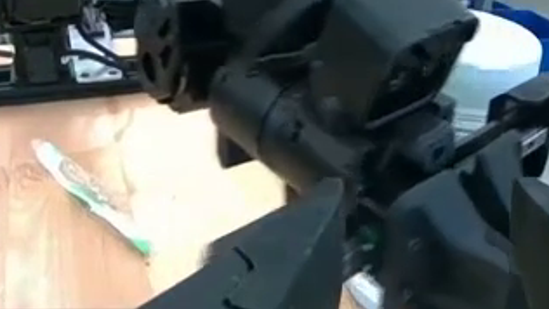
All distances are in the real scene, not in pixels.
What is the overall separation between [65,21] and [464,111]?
51.7cm

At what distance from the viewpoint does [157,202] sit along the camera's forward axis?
535mm

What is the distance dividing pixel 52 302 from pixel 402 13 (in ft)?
1.136

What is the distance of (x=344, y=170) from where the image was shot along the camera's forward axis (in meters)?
0.215

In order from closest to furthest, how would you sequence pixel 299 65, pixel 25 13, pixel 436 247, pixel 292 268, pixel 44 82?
pixel 292 268
pixel 436 247
pixel 299 65
pixel 25 13
pixel 44 82

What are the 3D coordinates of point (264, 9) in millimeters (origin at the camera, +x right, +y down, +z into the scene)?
(-4, -64, 245)

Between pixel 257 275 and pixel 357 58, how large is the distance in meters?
0.145

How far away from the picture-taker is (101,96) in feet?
2.325

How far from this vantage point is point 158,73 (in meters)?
0.307

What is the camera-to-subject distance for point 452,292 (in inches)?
7.72

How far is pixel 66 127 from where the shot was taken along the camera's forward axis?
64.2cm

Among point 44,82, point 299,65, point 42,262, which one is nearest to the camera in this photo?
point 299,65

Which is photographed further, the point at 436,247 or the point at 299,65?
the point at 299,65

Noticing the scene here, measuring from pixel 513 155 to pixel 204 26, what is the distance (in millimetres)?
161

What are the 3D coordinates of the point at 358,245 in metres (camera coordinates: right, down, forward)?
(0.031, 0.033, 0.203)

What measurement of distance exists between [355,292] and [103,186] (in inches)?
10.31

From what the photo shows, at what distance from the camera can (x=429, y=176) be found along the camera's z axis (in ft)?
0.699

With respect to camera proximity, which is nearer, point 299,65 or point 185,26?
point 299,65

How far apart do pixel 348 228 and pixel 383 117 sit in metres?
0.045

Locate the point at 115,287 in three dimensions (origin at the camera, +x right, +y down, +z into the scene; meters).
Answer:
(-0.113, 0.096, 0.447)

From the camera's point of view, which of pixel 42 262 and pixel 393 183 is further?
pixel 42 262

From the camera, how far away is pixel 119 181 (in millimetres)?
560

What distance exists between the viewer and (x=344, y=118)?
0.721 ft
